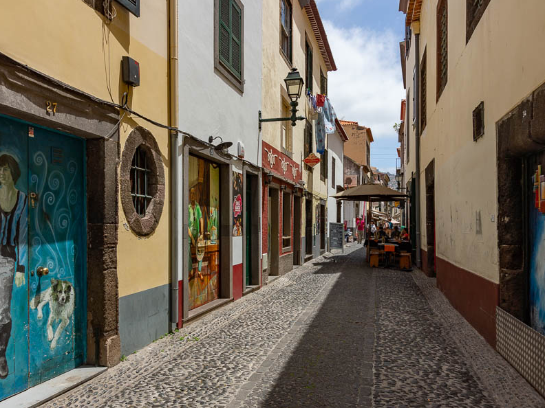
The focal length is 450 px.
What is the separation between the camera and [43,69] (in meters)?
3.80

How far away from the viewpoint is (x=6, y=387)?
3620mm

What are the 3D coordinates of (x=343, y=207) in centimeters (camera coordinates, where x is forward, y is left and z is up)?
(3328, -526, -28)

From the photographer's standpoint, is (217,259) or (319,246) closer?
(217,259)

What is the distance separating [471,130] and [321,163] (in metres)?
12.9

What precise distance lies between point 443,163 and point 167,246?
234 inches

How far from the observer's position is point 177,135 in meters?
6.16

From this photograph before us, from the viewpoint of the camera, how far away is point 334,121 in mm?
18704

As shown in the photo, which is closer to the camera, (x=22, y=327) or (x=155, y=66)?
(x=22, y=327)

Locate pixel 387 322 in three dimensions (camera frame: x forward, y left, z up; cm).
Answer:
(685, -175, -180)

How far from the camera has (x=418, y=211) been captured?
45.8 feet

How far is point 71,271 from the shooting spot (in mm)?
4433

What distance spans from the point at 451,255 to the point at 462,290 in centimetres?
124

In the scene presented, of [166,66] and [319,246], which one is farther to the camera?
[319,246]

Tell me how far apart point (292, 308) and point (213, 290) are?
4.71 ft

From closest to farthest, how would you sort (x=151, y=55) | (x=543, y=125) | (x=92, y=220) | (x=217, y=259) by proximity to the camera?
(x=543, y=125) → (x=92, y=220) → (x=151, y=55) → (x=217, y=259)

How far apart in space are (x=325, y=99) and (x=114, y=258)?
1371 cm

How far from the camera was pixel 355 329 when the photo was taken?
253 inches

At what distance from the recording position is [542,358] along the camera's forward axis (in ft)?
12.3

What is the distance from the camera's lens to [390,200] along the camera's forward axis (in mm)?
16950

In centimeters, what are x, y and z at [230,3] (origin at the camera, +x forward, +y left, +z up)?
(827, 78, 370)

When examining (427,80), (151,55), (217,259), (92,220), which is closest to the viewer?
(92,220)

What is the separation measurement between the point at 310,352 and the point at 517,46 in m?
3.92
